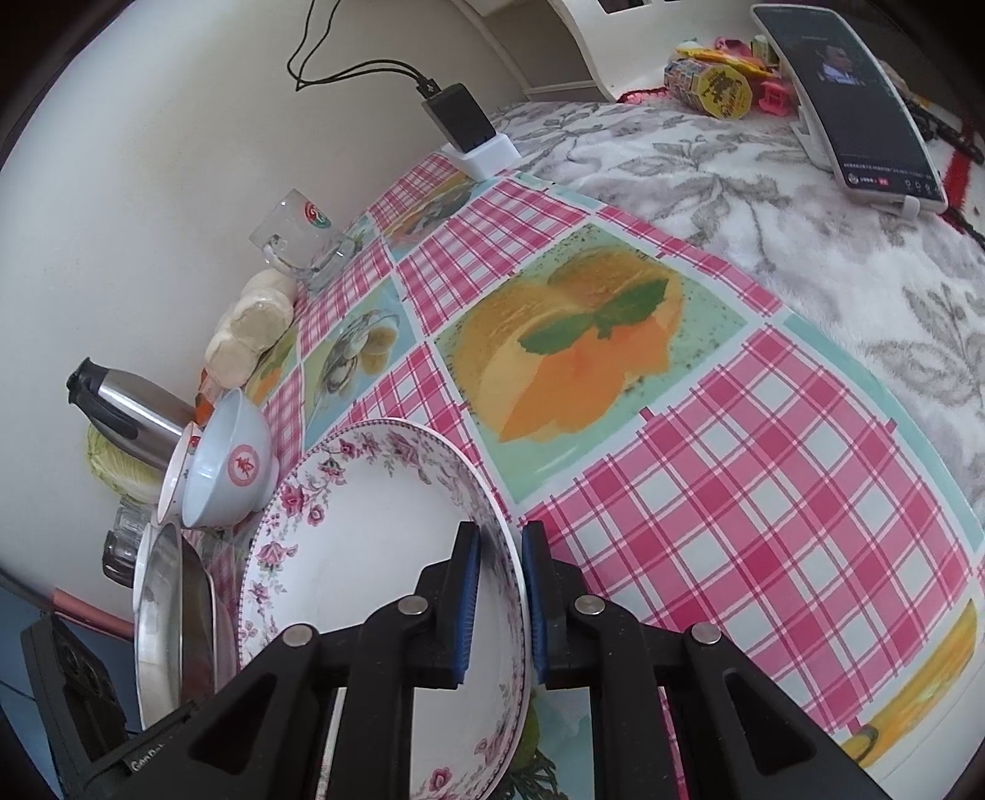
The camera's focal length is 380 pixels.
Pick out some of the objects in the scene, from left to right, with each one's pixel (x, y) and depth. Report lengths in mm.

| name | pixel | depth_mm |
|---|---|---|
| white plastic-wrapped food | [228, 360] | 377 |
| light blue bowl | [234, 469] | 195 |
| white plastic-wrapped food | [260, 317] | 363 |
| white plastic-wrapped food | [271, 277] | 381 |
| clear glass mug | [295, 238] | 328 |

